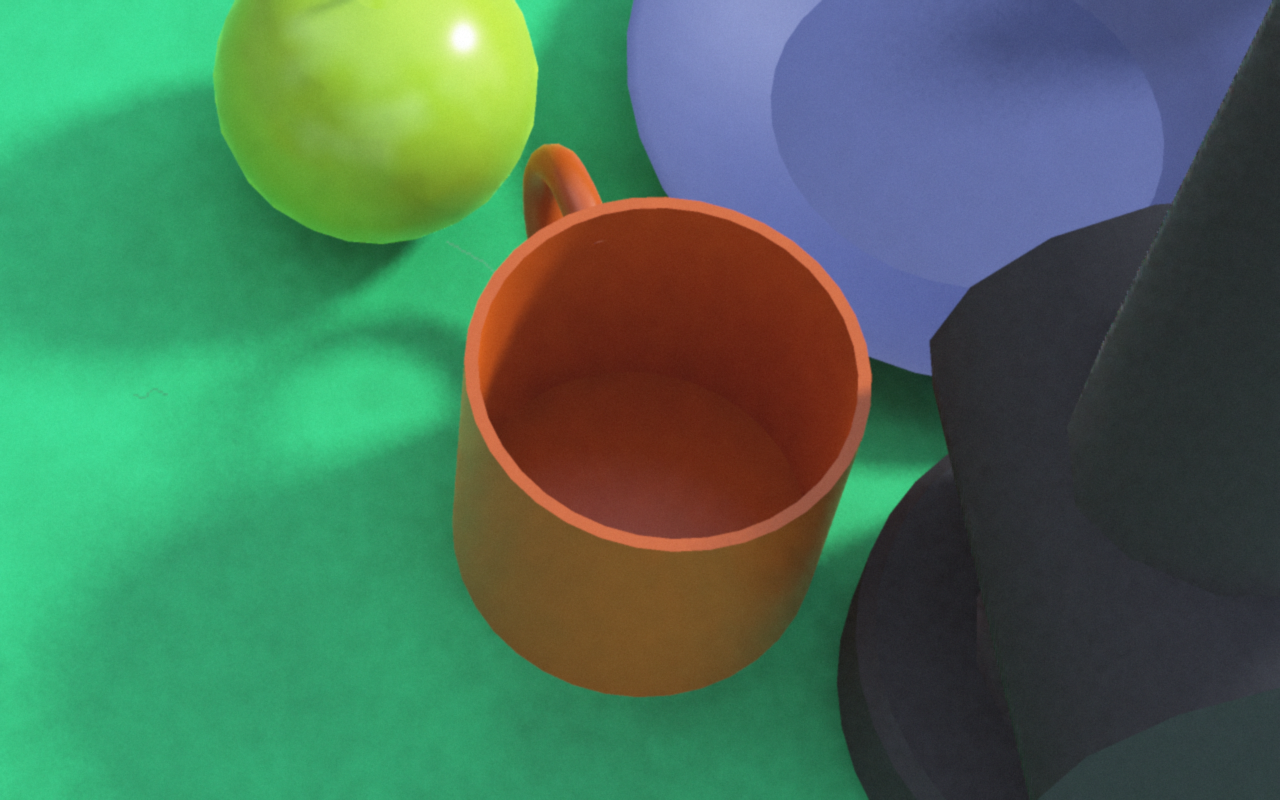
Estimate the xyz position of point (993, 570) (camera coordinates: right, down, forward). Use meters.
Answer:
(0.074, 0.036, 0.543)

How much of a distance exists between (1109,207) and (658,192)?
0.405 feet

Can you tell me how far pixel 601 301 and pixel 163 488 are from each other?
11.8 centimetres

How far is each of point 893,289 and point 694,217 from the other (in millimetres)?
97

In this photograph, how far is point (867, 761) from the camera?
1.989ft

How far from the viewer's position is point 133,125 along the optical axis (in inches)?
27.29

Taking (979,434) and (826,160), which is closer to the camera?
(979,434)

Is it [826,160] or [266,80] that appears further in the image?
[826,160]

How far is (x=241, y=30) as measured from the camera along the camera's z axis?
2.086 feet

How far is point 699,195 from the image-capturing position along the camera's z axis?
0.68 metres

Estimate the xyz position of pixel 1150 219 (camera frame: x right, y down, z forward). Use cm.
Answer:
(10.6, -3.7, 53.6)

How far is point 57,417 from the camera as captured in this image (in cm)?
64.8

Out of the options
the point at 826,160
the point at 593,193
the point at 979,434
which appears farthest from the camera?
the point at 826,160

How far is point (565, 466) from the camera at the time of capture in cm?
65.0

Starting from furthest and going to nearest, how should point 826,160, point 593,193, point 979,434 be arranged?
point 826,160 → point 593,193 → point 979,434

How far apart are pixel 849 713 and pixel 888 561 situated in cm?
3.7

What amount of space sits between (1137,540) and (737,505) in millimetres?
164

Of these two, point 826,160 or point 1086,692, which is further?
point 826,160

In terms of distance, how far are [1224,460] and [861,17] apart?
293 mm

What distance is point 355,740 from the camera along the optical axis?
2.012 feet

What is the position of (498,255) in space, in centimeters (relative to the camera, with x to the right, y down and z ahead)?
(-3.7, -3.8, 68.4)

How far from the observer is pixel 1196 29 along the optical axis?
73.0cm

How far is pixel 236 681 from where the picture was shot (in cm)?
61.8
